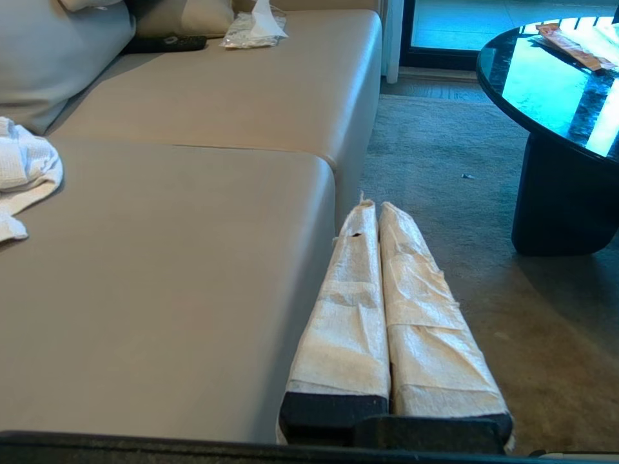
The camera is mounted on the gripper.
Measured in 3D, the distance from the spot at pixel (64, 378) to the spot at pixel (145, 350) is 6.5 cm.
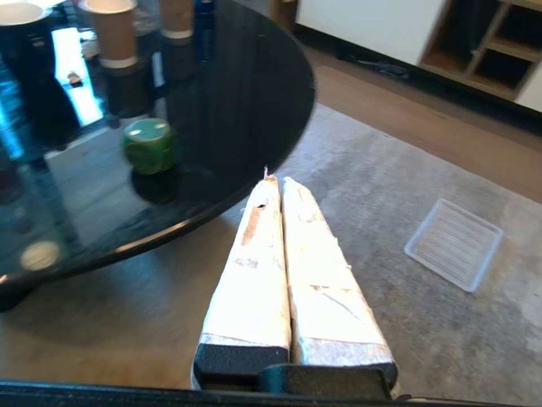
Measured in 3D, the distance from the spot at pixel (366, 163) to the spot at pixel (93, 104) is 91.4 cm.
